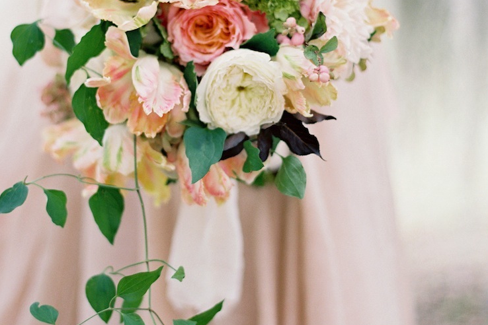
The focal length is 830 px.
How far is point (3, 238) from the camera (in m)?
1.08
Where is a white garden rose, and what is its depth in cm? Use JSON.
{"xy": [241, 92], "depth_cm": 70.3}
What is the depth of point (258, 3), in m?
0.75
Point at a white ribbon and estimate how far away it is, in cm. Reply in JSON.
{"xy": [207, 255], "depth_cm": 84.8}
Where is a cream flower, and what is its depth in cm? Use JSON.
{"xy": [339, 4], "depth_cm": 75.0}
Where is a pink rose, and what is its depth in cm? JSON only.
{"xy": [211, 30], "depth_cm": 71.7}
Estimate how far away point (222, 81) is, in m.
0.69
